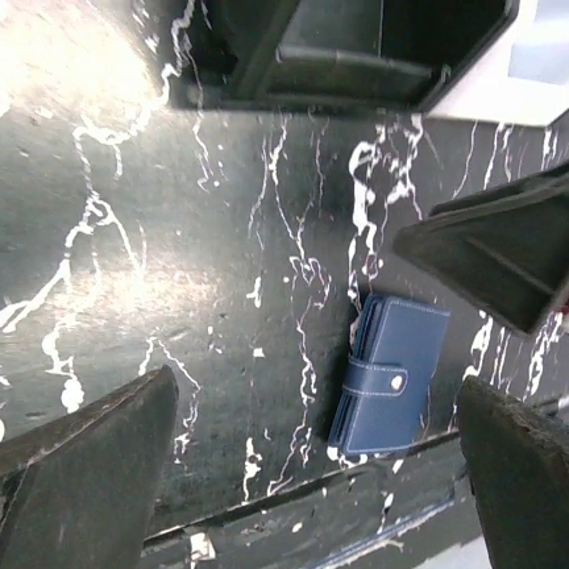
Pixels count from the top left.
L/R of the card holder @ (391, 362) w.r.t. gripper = right
